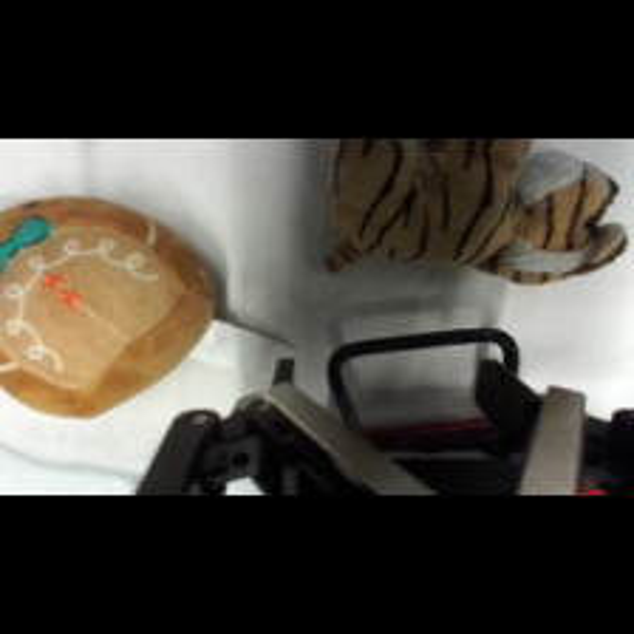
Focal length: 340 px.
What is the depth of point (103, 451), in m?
0.225
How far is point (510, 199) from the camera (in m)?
0.142
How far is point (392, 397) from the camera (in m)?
0.224
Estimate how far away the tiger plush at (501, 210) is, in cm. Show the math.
Real size ≈ 11.8 cm
Endpoints: (334, 204), (600, 215)
Size in the image = sqrt((600 - 334)^2 + (215 - 204)^2) = 266 px
Depth = focal length * real size / size in the image = 340 * 11.8 / 266 = 15.1 cm
